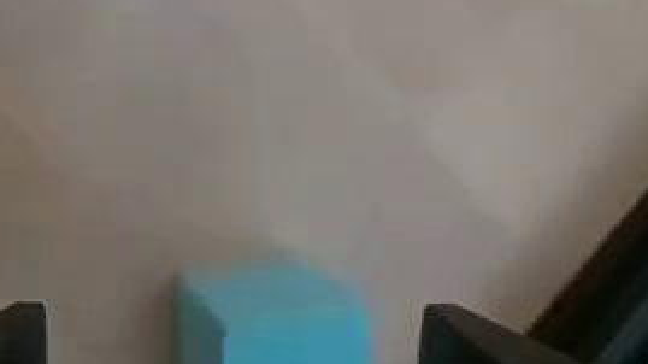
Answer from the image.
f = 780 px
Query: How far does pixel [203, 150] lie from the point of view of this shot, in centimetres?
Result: 16.1 cm
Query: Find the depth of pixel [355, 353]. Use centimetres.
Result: 14.9 cm
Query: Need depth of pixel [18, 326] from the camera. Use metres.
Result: 0.090 m
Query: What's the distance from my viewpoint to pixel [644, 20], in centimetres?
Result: 20.4 cm
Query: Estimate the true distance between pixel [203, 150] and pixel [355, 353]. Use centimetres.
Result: 5.0 cm
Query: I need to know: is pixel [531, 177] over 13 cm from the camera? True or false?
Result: true
